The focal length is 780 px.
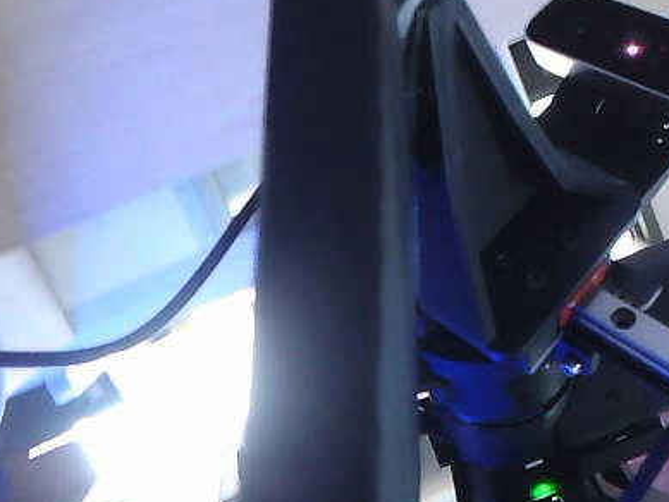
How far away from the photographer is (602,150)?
0.249m

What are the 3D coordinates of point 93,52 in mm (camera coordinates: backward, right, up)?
(-528, -155, 130)

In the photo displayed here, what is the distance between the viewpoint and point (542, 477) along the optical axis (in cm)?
29.7

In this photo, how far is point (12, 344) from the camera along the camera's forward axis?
0.582 metres

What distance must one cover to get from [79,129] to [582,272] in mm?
419

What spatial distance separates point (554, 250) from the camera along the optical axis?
200mm

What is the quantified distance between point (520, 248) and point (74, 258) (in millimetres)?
539

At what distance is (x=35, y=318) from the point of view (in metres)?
0.626

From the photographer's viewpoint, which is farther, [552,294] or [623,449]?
[623,449]

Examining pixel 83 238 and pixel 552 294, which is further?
pixel 83 238

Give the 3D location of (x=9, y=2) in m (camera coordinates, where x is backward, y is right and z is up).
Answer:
(-0.522, -0.205, 0.159)

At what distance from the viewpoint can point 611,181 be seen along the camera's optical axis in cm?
20.8

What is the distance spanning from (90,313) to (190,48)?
264 mm

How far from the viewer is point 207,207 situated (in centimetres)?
66.8

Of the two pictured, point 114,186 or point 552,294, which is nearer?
point 552,294

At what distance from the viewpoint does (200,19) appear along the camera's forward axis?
52.4cm

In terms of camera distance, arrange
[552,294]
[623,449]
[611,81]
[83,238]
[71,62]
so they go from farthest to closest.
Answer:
[83,238]
[71,62]
[623,449]
[611,81]
[552,294]

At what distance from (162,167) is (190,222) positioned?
13.1cm

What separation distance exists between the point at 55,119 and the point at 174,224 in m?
0.157

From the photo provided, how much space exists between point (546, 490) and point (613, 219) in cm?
14.1

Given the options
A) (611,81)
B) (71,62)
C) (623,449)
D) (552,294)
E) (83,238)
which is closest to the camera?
(552,294)

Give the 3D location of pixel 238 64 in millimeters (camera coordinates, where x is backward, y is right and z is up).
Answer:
(-530, -64, 125)

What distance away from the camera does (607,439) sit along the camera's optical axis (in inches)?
11.31
